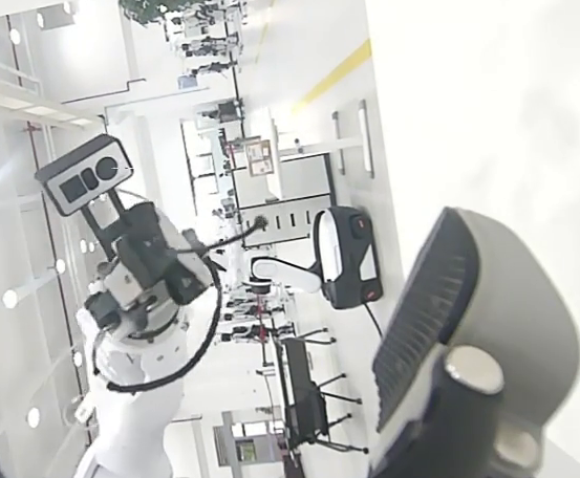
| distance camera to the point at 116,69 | 22 feet |
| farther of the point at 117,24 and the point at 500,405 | the point at 117,24 |
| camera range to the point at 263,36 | 19 feet |
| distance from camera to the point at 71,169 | 1 foot |
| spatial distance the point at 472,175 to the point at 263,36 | 20 feet |
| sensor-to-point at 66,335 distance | 25 feet |
